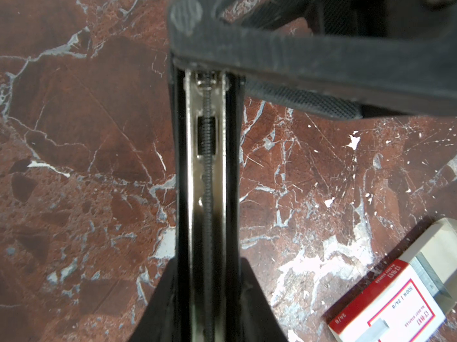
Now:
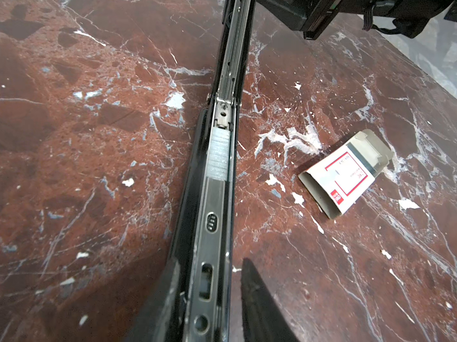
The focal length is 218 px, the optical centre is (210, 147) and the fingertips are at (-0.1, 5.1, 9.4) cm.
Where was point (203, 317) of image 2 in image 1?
out of view
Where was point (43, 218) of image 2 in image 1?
out of view
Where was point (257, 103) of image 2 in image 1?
[282, 206]
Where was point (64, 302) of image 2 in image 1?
out of view
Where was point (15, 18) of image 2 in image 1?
out of view
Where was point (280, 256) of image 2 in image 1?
out of view
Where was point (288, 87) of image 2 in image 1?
[336, 152]
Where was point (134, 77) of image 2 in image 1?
[112, 222]
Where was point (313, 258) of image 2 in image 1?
out of view
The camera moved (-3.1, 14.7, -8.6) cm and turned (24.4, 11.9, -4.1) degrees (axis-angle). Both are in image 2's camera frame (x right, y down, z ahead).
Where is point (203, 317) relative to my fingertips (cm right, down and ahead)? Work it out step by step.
In image 1: out of view, so can't triangulate
Depth: about 7.9 cm
Right of the camera: about -0.2 cm
Down from the camera: about 5.8 cm
Offset = (right, down, depth) - fingertips = (-0.2, 5.8, 7.9) - (-0.1, 5.1, 9.4) = (-0.1, 0.7, -1.5) cm
If I closed now, would that point be between the fingertips? yes
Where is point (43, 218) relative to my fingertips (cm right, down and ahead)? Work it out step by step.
In image 1: out of view, so can't triangulate
Depth: about 11.2 cm
Right of the camera: about -8.6 cm
Down from the camera: about 3.4 cm
Offset = (right, down, depth) - fingertips = (-8.6, 3.4, 11.2) - (-0.1, 5.1, 9.4) = (-8.5, -1.7, 1.8) cm
If I closed now, would that point be between the fingertips? no
